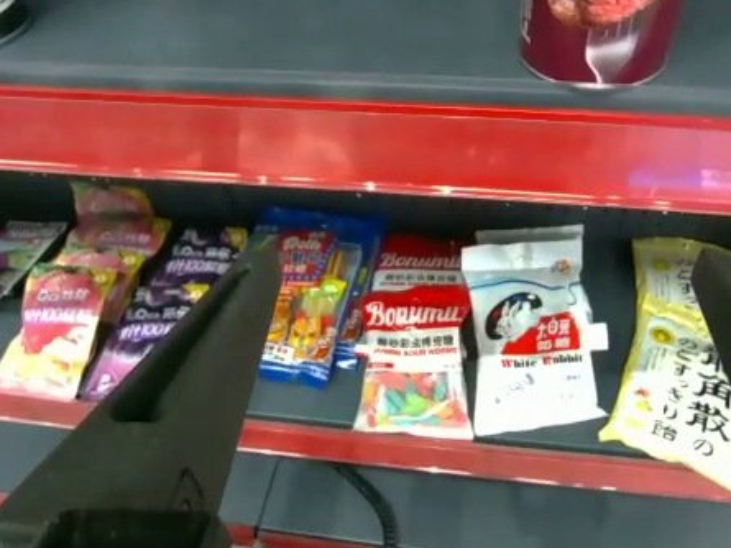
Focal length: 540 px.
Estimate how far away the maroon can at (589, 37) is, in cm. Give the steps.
Physical span: about 5.9 cm
Edge pixels: (521, 37), (671, 37)
Span in pixels = 671 - 521 = 150 px
Distance from the camera = focal length * physical span / span in pixels = 540 * 5.9 / 150 = 21.2 cm
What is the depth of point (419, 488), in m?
0.911
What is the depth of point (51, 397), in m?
0.627
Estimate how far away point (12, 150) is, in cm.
26.1
